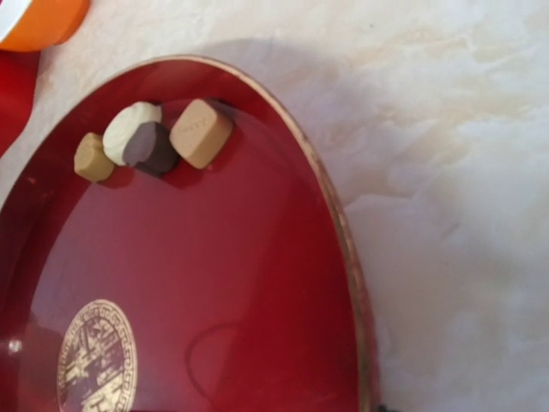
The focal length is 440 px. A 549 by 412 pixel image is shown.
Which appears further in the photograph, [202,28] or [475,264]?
[202,28]

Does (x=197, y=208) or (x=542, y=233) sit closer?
(x=542, y=233)

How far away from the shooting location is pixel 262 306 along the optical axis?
0.146 meters

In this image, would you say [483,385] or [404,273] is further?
[404,273]

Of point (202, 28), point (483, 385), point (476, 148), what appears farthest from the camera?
point (202, 28)

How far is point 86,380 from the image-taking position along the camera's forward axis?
0.195 meters

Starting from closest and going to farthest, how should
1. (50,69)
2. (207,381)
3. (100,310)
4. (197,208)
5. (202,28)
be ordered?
(207,381), (197,208), (100,310), (202,28), (50,69)

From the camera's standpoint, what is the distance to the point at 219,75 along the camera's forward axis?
176mm

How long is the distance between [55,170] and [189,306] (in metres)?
0.160

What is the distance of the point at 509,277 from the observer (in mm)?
112

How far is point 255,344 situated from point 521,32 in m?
0.139

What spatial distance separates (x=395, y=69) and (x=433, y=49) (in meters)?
0.016

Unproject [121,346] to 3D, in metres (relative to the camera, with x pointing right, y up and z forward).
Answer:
(-0.067, -0.063, 0.187)

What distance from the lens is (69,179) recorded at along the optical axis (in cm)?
26.9

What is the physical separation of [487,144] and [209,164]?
112 mm

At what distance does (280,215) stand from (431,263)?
5.5 centimetres

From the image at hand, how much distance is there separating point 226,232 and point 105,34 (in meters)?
0.237

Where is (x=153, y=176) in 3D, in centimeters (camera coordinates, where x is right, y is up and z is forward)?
(-5.7, 1.5, 21.0)

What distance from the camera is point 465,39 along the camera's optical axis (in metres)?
0.142

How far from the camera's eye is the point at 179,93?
0.684 feet

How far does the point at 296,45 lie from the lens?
0.189 metres

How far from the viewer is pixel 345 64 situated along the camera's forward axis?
6.67 inches

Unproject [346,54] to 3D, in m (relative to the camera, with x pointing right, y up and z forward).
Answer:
(0.031, 0.062, 0.171)
